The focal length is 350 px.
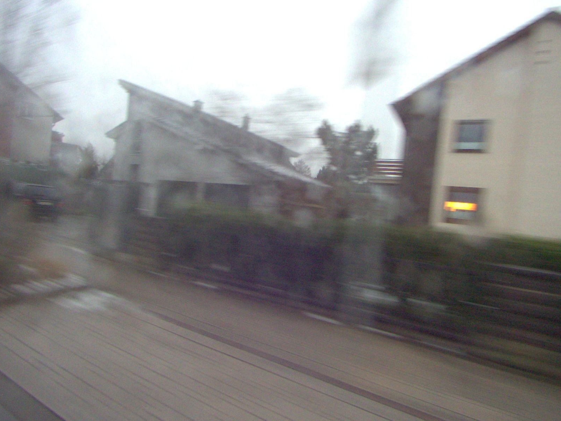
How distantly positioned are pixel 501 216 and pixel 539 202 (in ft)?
4.28

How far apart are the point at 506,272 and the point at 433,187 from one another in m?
12.2

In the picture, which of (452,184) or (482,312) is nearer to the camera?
(482,312)

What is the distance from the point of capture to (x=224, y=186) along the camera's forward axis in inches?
556

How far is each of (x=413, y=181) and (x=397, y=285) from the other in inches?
469

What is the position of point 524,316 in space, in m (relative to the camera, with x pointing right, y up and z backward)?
(2.74, -1.15, -4.02)

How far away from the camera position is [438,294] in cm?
481

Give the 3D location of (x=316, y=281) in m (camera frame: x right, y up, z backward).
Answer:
(0.58, -1.10, -5.62)

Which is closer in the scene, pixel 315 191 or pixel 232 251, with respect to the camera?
pixel 232 251

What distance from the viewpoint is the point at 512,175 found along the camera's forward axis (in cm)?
1442

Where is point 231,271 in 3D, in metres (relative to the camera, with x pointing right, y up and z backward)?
(-0.93, -1.11, -6.54)

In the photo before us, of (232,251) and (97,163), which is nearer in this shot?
(232,251)

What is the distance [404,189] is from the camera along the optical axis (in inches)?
632

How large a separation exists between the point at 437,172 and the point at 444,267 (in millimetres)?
11986

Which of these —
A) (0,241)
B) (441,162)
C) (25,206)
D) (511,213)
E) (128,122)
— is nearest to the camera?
(0,241)

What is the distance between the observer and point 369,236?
471 centimetres

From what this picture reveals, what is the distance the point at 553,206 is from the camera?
1362cm

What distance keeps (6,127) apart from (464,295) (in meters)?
6.81

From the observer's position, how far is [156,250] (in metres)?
6.69

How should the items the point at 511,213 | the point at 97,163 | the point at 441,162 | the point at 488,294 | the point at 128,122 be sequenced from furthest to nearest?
1. the point at 97,163
2. the point at 128,122
3. the point at 441,162
4. the point at 511,213
5. the point at 488,294

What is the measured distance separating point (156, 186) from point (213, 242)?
11.0 metres

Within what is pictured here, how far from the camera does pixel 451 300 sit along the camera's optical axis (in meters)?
4.77

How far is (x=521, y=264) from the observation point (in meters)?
4.45
